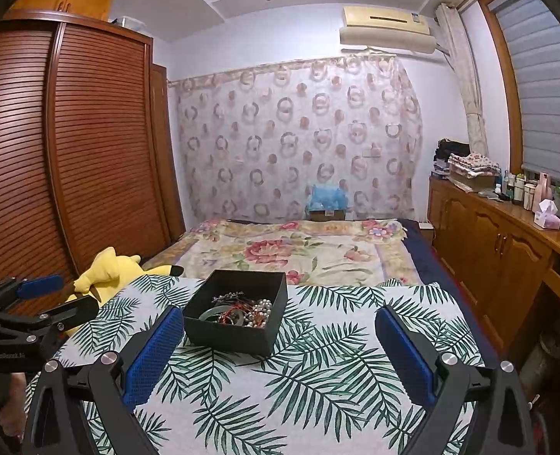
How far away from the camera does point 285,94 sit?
6.262ft

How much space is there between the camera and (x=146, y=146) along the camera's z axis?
48.01 inches

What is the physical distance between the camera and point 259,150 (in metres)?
2.12

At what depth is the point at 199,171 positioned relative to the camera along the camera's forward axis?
2293mm

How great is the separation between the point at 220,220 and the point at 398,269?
121.0 cm

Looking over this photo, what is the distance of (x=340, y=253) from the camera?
1.14m

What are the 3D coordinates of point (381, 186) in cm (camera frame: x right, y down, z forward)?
(91.1, -37.8, 199.1)

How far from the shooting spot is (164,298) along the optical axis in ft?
1.39

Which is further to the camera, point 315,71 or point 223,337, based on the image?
point 315,71

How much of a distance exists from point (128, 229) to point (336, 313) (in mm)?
1185

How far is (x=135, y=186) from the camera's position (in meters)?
1.15

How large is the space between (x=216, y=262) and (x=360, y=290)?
904 mm

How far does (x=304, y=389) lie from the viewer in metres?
0.23

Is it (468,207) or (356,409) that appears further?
(468,207)

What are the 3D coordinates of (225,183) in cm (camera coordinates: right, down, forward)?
(-53.7, -43.4, 228.5)

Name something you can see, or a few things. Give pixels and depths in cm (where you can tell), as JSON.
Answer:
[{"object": "jewelry", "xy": [241, 311], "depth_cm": 34.0}, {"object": "wooden counter", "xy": [512, 236]}, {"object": "wooden louvred wardrobe", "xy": [68, 167]}]

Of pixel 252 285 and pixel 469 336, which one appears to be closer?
pixel 469 336

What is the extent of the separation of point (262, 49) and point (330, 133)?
1078mm
